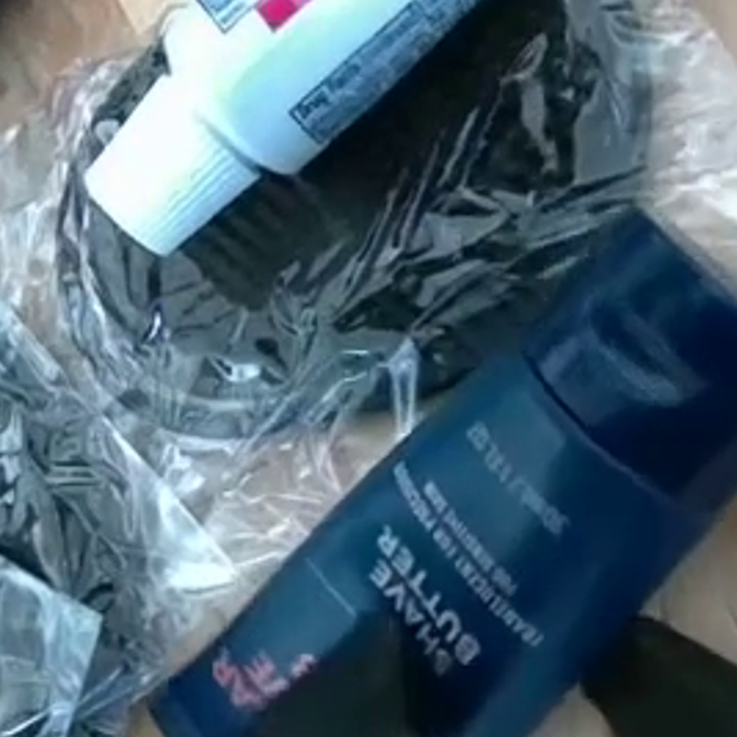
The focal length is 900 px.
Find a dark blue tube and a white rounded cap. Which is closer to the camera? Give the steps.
Dark blue tube: at (512, 534), depth ~ 9.0 cm
White rounded cap: at (169, 172), depth ~ 11.3 cm
Compare the depths: 9.0 < 11.3
Closer to the camera: dark blue tube
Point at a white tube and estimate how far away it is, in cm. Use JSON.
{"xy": [285, 59], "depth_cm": 10.6}
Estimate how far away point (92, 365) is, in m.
0.13
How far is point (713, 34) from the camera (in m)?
0.11
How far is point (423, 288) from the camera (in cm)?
11.0
